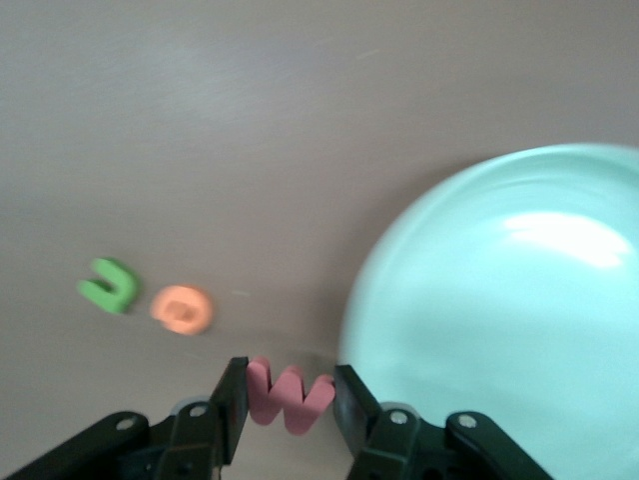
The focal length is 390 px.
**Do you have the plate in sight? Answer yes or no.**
yes

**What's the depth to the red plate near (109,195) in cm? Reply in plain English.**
I can't spot any red plate.

